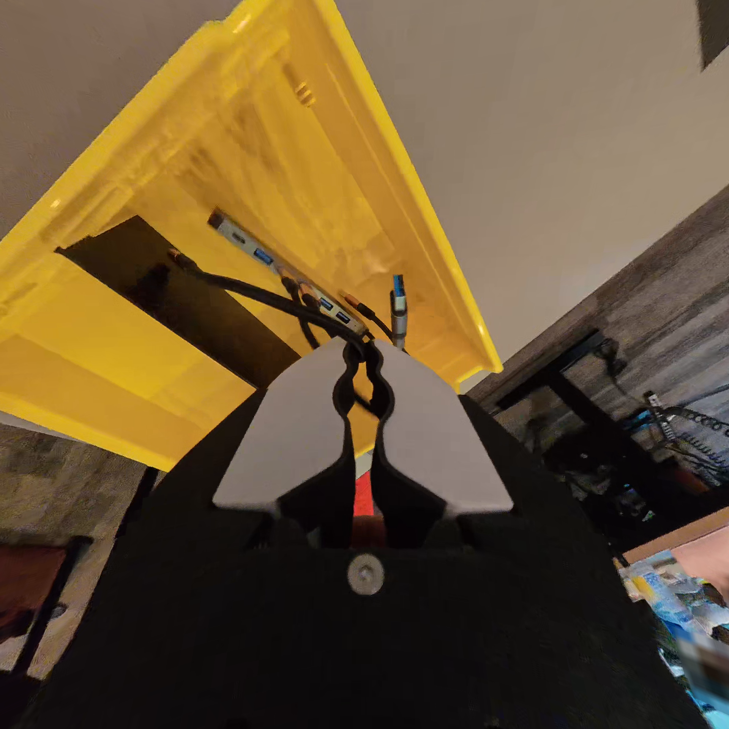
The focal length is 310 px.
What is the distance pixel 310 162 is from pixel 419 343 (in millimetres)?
155

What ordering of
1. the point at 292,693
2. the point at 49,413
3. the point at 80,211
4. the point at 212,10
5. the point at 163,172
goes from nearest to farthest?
the point at 292,693 → the point at 80,211 → the point at 212,10 → the point at 163,172 → the point at 49,413

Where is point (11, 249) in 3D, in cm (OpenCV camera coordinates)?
(-12.8, -4.2, 11.1)

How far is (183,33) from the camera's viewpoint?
0.155 meters

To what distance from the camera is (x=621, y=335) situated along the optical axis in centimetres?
145.7

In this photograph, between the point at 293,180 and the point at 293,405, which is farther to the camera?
the point at 293,180

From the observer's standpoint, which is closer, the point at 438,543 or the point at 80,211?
the point at 438,543

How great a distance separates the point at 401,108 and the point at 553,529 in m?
0.236

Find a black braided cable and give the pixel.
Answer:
(252, 287)

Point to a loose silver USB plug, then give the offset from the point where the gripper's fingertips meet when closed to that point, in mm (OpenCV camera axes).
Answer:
(398, 306), offset (17, -20, 14)

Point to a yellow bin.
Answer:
[414, 166]

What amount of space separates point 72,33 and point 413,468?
0.825 feet

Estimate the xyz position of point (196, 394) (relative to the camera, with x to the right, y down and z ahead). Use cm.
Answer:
(-15.9, 2.8, 29.1)

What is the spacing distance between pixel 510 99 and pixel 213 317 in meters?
0.246

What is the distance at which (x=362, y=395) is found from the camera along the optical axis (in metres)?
0.275

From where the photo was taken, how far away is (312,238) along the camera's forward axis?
22.9cm

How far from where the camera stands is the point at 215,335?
197 millimetres

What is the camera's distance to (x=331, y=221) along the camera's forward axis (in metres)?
0.224

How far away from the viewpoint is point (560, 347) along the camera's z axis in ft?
4.666

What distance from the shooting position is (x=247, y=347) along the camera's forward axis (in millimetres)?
221

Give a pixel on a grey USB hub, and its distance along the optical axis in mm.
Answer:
(276, 268), 228 mm
